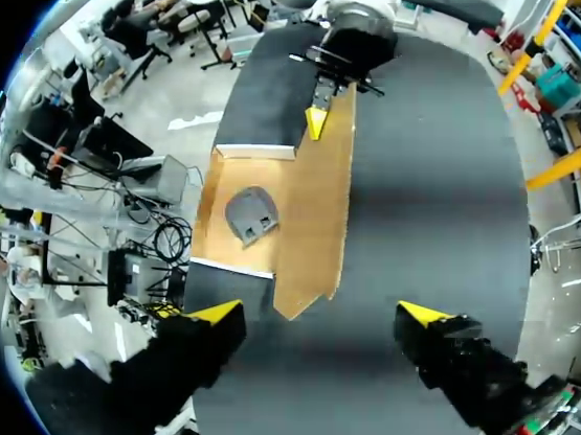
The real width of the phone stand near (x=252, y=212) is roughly 8 cm.
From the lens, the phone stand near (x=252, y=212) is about 33 cm away.
